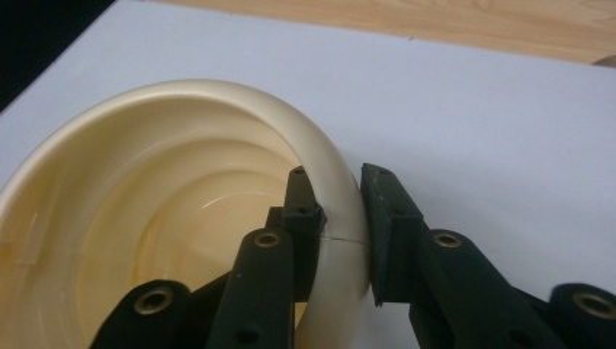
<question>I'd like the distance from the camera to the point at x=279, y=242.</question>
<answer>About 7.0 cm.</answer>
<question>I'd like the distance from the camera to the point at x=89, y=316.</question>
<answer>About 14.0 cm.</answer>
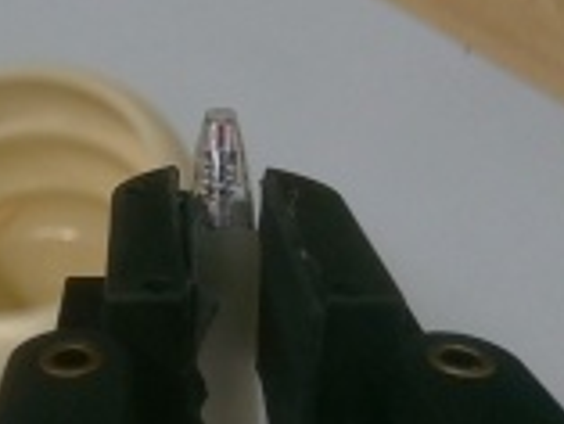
<question>I'd like the distance from the camera to the point at x=529, y=325.</question>
<answer>About 30.4 cm.</answer>
<question>I'd like the distance from the camera to the point at x=41, y=346.</question>
<answer>About 7.1 cm.</answer>
